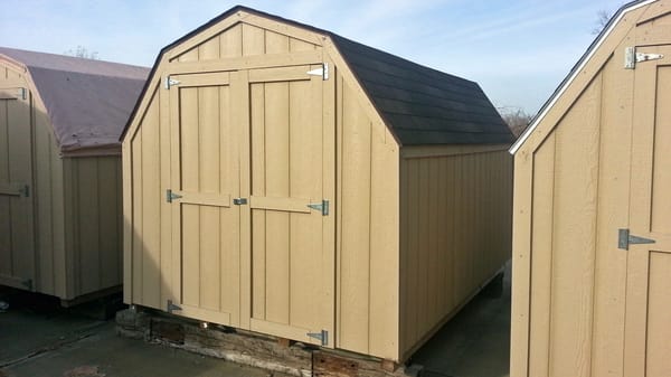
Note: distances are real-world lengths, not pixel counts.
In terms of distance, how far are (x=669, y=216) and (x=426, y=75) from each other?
378 cm

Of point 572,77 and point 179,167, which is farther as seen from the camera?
point 179,167

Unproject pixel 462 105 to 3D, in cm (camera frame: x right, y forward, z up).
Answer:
(154, 726, 100)

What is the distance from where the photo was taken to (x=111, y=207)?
6.84 metres

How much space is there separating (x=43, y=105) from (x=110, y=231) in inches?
60.6

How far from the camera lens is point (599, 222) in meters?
3.63

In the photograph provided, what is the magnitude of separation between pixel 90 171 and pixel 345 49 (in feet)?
11.3

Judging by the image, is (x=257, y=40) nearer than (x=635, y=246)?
No

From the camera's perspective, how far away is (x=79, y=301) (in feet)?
21.4

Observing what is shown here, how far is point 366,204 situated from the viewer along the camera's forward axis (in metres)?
4.55

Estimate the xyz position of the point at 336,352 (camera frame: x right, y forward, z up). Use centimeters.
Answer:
(0, 479, -131)

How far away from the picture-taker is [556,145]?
12.3ft

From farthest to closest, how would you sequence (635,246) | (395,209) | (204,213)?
(204,213), (395,209), (635,246)

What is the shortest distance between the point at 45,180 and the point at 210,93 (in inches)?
96.0

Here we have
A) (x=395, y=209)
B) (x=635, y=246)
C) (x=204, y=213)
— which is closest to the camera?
(x=635, y=246)

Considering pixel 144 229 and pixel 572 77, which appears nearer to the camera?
pixel 572 77

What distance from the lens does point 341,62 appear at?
179 inches

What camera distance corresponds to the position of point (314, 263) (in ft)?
15.8

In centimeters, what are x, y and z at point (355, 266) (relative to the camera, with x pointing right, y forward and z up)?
(15, 463, -60)

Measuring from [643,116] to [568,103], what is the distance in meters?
0.42

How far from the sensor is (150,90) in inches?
222

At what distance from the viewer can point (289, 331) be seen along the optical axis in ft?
16.2

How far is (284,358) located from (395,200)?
67.8 inches
